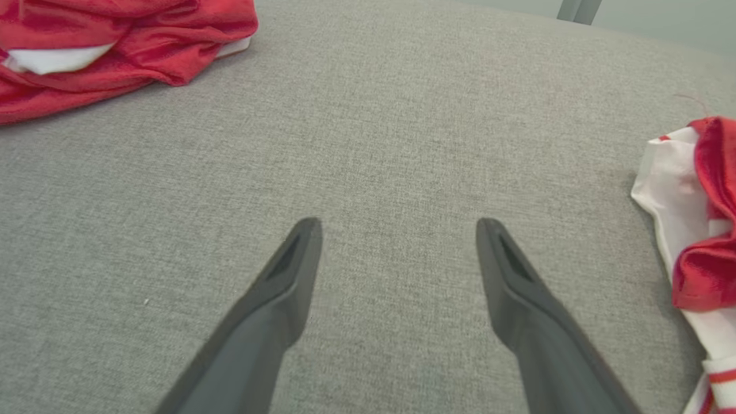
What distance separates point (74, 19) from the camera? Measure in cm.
19.9 centimeters.
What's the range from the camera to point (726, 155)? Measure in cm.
15.2 centimeters.
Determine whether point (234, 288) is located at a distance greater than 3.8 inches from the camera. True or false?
True.
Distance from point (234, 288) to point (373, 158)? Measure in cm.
9.5 centimeters.
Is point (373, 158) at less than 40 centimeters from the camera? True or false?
True.
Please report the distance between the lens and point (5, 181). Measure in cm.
18.6 centimeters.
